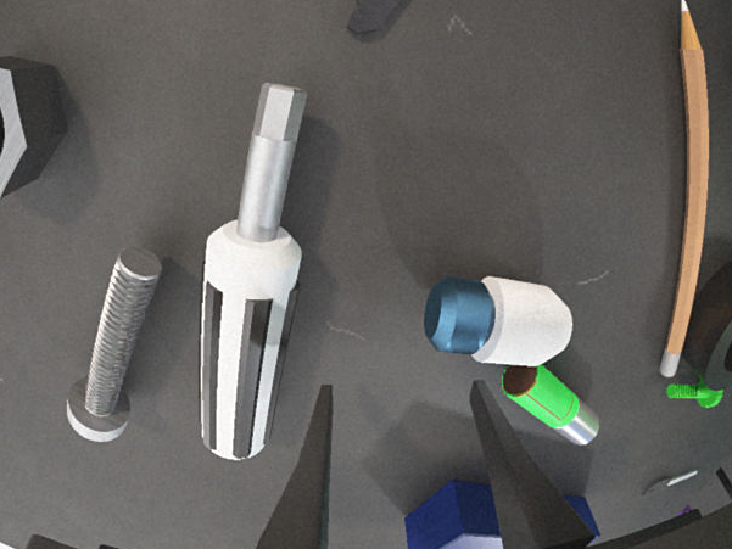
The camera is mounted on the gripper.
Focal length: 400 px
- the nut at x=23, y=119 left/right of gripper: Left.
- required lateral move for the screwdriver at x=251, y=290: Left.
- left or right from the jaws to the block at x=465, y=528: Right.
- the pencil at x=693, y=188 horizontal side vs hand: Right.
- left or right from the jaws to the plug at x=497, y=320: Right.
- side offset from the jaws to the bolt at x=113, y=348: Left 8 cm.
